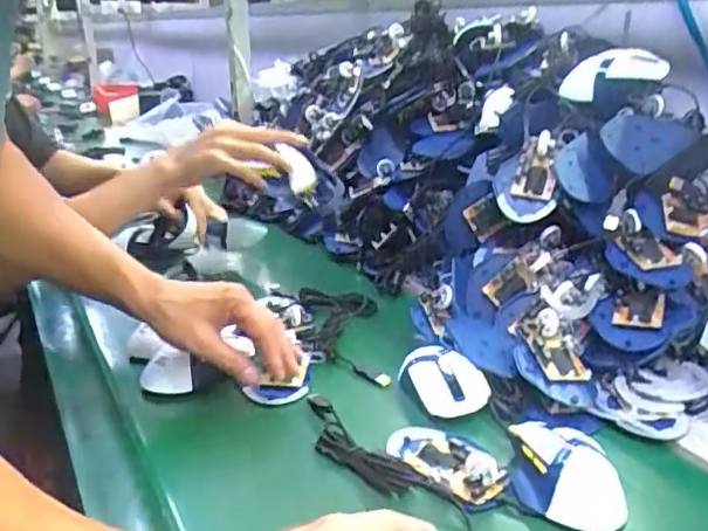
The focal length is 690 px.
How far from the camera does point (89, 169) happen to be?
4.026ft

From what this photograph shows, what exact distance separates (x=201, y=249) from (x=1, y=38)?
1.615 feet

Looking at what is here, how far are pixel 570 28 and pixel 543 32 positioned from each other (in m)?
0.046

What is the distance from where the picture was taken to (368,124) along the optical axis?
1.208 metres

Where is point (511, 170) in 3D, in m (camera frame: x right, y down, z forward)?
(0.199, -0.120, 0.871)

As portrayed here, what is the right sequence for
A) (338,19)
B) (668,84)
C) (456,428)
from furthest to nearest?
(338,19), (668,84), (456,428)

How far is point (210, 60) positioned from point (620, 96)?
204.6cm

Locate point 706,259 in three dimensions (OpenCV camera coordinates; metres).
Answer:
(0.398, -0.007, 0.779)

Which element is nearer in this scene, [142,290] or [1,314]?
[142,290]

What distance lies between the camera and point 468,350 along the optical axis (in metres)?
0.718

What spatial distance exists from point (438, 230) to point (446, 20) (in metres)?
0.601

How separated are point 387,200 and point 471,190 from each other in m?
0.212

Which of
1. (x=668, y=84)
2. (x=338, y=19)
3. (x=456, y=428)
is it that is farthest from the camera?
(x=338, y=19)

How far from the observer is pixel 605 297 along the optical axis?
75.2 centimetres

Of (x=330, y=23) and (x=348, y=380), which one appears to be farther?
(x=330, y=23)

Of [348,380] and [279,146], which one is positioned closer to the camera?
[348,380]

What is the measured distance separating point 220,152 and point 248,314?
12.46 inches

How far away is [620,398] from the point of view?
26.18 inches

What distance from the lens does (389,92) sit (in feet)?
4.012

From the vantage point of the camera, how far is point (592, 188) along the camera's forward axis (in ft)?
2.789

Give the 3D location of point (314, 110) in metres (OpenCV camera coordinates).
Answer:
(-0.074, -0.289, 1.285)

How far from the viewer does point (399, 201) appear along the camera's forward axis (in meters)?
1.073

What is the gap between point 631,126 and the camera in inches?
33.31
